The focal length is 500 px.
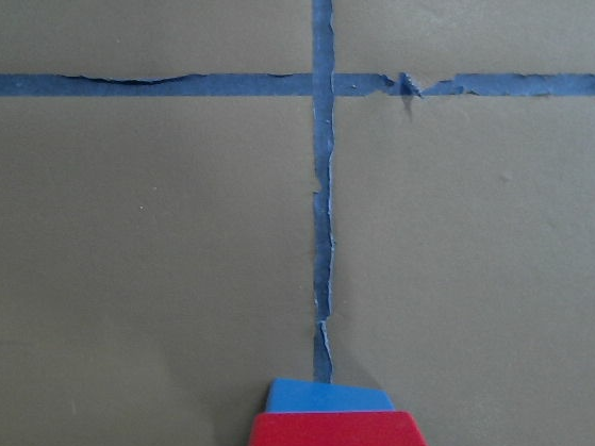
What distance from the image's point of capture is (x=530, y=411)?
216mm

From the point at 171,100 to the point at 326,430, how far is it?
15.2cm

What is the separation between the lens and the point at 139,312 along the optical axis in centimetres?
21.8

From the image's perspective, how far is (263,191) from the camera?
22.0 centimetres

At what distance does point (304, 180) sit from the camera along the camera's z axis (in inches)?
8.65

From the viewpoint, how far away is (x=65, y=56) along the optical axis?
0.727 feet

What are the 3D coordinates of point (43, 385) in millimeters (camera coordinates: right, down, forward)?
(-112, 72, 217)

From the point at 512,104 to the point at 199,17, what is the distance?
144 mm

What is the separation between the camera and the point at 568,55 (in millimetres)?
221

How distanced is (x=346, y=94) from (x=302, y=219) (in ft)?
0.194

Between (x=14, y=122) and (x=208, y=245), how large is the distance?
0.333ft

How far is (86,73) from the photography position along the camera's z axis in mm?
221

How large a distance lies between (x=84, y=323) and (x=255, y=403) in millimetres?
83

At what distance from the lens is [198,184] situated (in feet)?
0.721

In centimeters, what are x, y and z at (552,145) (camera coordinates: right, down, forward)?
(11.4, -3.5, 22.0)

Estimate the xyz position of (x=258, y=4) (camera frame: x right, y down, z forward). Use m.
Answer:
(-0.017, -0.097, 0.222)

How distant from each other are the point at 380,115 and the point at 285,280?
84mm

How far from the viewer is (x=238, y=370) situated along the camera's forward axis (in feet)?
0.712
